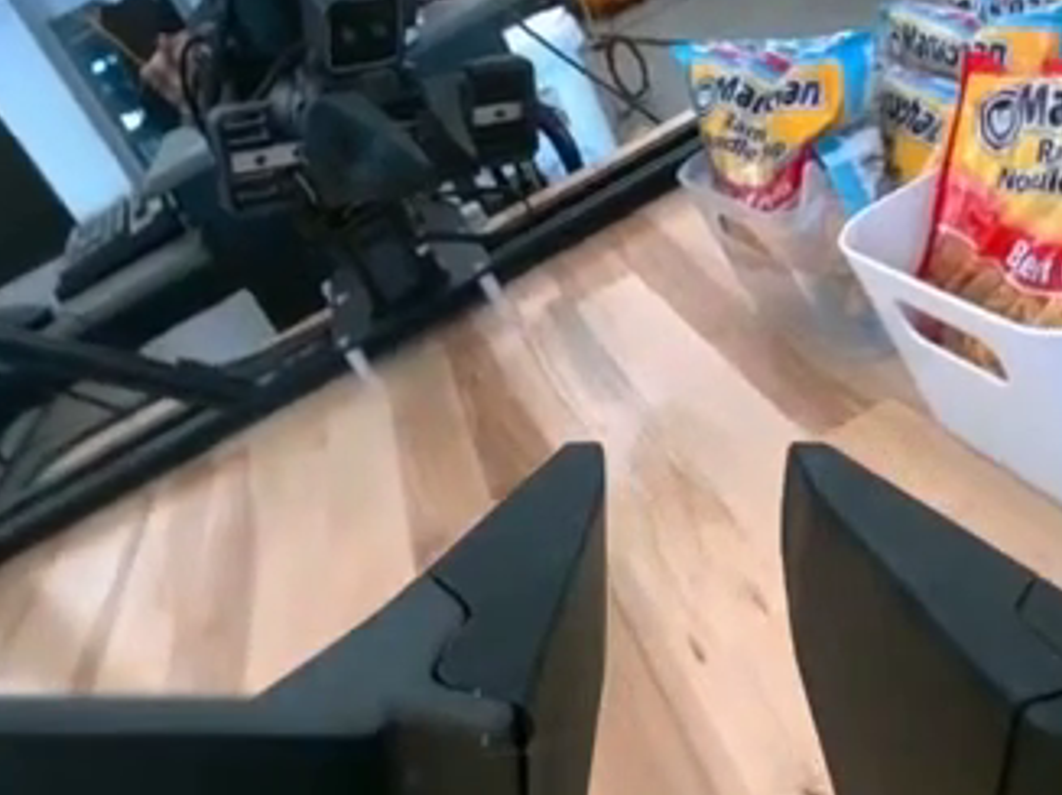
Prompt: Looking at the picture, what's the actual width of the packet seen at x=774, y=89 (cm)?
Response: 7.2 centimeters.

Prompt: What's the range from the camera to the packet seen at x=774, y=89 (cm)?
Response: 45.2 centimeters.

